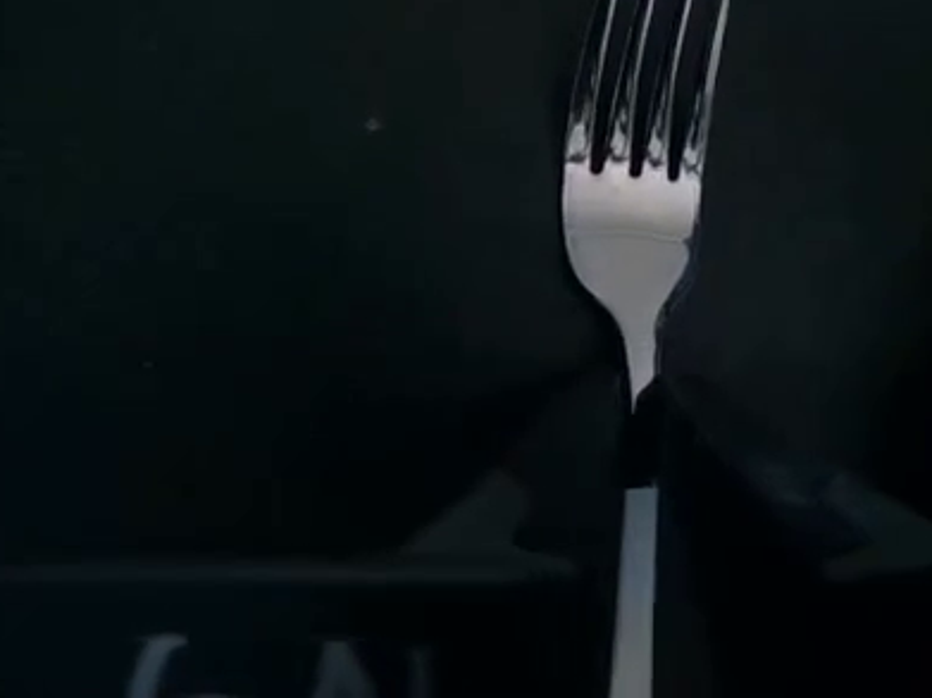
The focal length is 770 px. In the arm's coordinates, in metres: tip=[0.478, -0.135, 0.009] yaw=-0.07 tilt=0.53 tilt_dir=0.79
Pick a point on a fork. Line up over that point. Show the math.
Fork: at (642, 198)
Spot straight below the gripper: (645, 408)
Gap right in the image ≈ -0.001 m
Gap up in the image ≈ 0.031 m
Image right, in the arm's axes = (cos(yaw), sin(yaw)) = (cos(-0.07), sin(-0.07)) = (0.998, -0.070)
Image up, in the arm's axes = (-sin(yaw), cos(yaw)) = (0.070, 0.998)
Move = gap right × image right + gap up × image up = -0.001 × (0.998, -0.070) + 0.031 × (0.070, 0.998) = (0.001, 0.031) m
Target = tip + move = (0.478, -0.135) + (0.001, 0.031) = (0.479, -0.104) m
Distance to move = √(0.001² + 0.031²) = 0.031 m
Lined up already (within 0.02 m)? 0.031 ≥ 0.02, so no
